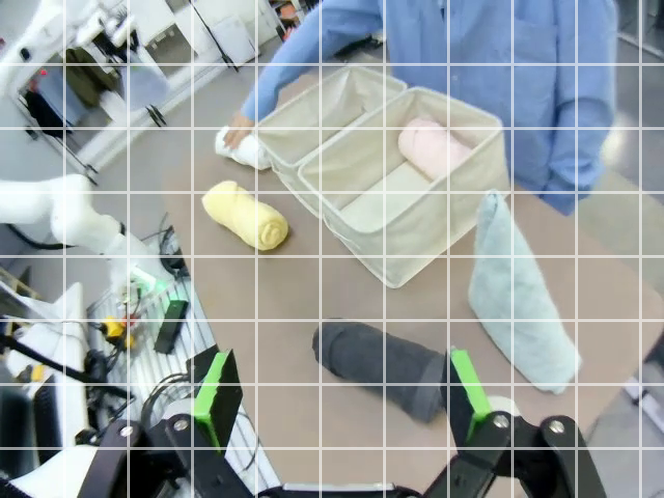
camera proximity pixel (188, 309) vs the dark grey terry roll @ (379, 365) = the dark grey terry roll @ (379, 365)
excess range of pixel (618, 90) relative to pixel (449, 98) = 1.156m
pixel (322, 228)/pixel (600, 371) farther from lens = pixel (322, 228)
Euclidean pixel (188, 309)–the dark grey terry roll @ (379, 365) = 0.661m
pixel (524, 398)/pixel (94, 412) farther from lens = pixel (94, 412)
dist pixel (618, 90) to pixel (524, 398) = 2.400m
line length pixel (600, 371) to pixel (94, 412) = 1.155m
